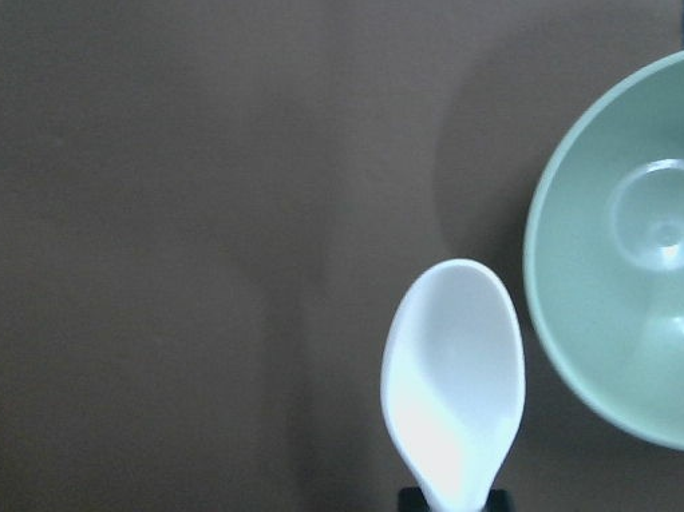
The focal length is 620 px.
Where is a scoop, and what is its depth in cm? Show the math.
Position in the image: (445, 408)
Edge pixels: (382, 385), (524, 385)
Size in pixels = 524 - 382 = 142 px
Real size ~ 3.5 cm
Depth = focal length * real size / size in pixels = 620 * 3.5 / 142 = 15.3 cm
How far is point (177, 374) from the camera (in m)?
0.265
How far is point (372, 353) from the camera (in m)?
0.263
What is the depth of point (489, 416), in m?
0.148
